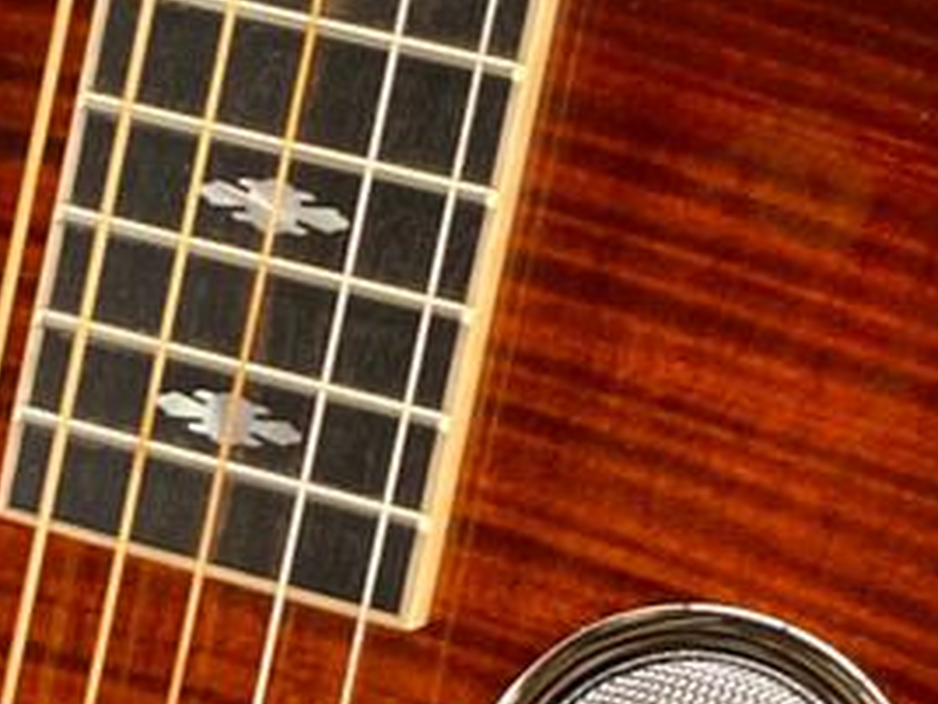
What size is the fret wire at (222, 366) along its longest edge? 60 millimeters, roughly.
What's the depth of the fret wire at (222, 366) in this frame? 619 millimeters, roughly.
